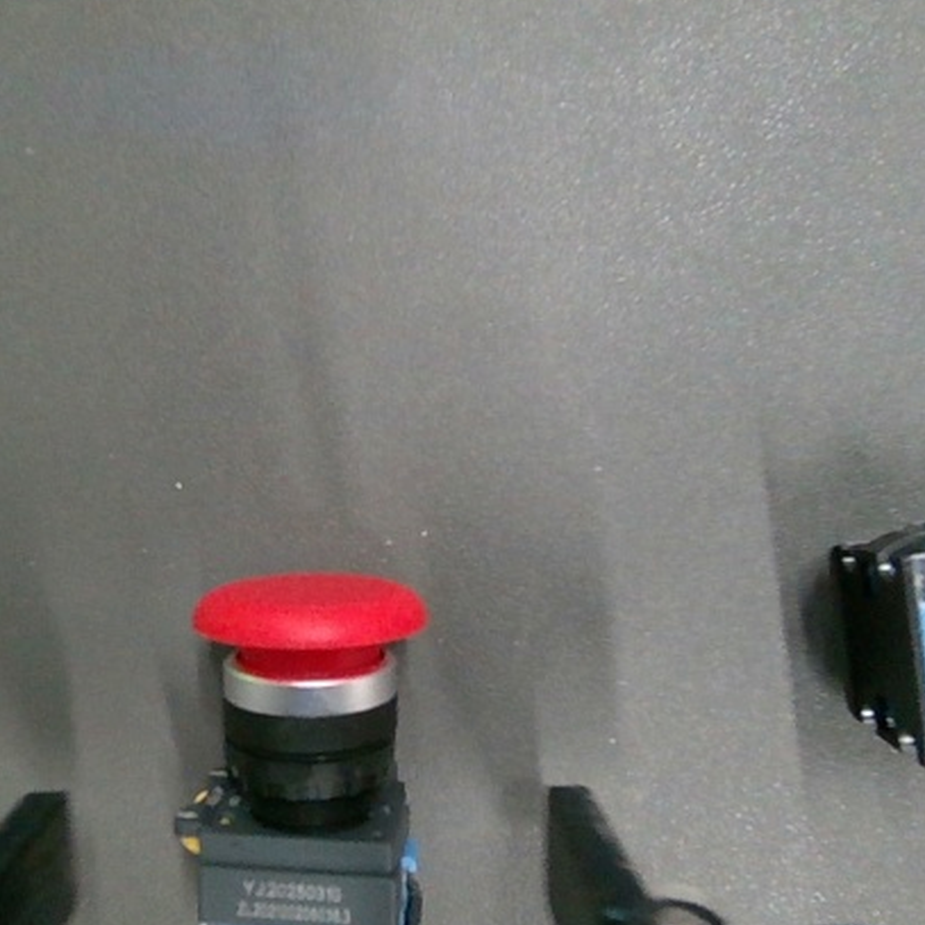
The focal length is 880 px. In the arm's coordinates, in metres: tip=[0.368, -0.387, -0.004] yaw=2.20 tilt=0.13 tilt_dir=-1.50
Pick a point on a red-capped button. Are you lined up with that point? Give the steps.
Red-capped button: pixel (310, 614)
Where the gripper would land: (313, 854)
Error right in the picture ≈ 0.005 m
Error up in the picture ≈ 0.048 m
Picture right, in the arm's axes = (cos(yaw), sin(yaw)) = (cos(2.20), sin(2.20)) = (-0.589, 0.808)
Picture up, in the arm's axes = (-sin(yaw), cos(yaw)) = (-0.808, -0.589)
Move = error right * picture right + error up * picture up = 0.005 * (-0.589, 0.808) + 0.048 * (-0.808, -0.589) = (-0.042, -0.024) m
New position = tip + move = (0.368, -0.387) + (-0.042, -0.024) = (0.326, -0.411) m
Length of the move = sqrt((-0.042)^2 + (-0.024)^2) = 0.048 m
Lined up (within 0.02 m)? 0.048 >= 0.02, so no
